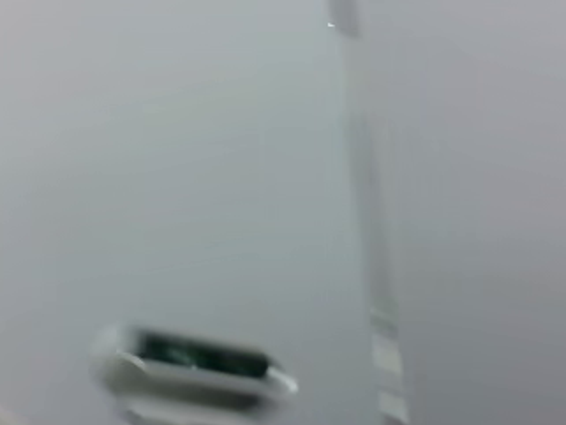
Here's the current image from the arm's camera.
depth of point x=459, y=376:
816 millimeters
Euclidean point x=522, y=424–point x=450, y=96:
256 millimeters
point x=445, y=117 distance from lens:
798 millimeters
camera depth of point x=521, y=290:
806 millimeters
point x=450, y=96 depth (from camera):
796 millimeters
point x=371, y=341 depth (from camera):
817 millimeters
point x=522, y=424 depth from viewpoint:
814 millimeters
